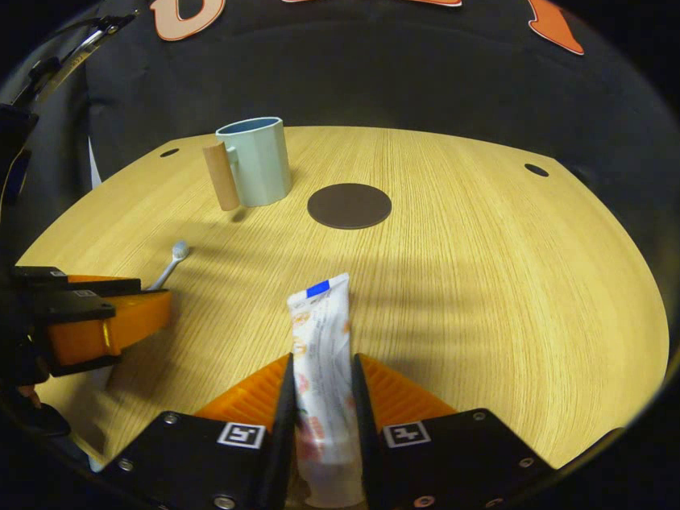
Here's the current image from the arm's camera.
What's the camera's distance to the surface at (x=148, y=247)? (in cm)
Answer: 24.5 cm
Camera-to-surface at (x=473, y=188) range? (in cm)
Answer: 31.0 cm
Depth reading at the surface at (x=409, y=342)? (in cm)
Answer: 16.4 cm
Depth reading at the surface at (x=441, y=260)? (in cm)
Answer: 21.8 cm
